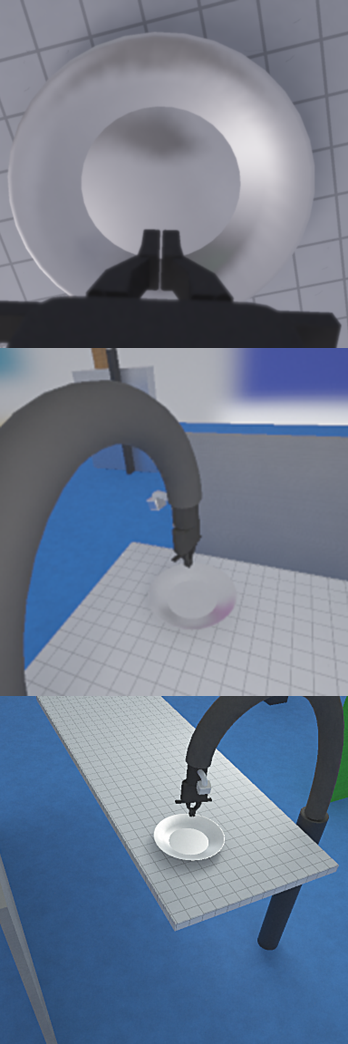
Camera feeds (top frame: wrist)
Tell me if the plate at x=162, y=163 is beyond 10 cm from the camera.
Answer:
yes
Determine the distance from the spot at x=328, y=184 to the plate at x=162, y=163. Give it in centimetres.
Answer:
12.5 cm
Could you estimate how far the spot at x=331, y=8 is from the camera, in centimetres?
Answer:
21.0 cm
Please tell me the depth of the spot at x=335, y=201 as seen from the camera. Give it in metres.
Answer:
0.245 m
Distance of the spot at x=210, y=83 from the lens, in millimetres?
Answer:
205 mm
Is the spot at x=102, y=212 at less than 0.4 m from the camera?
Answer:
yes
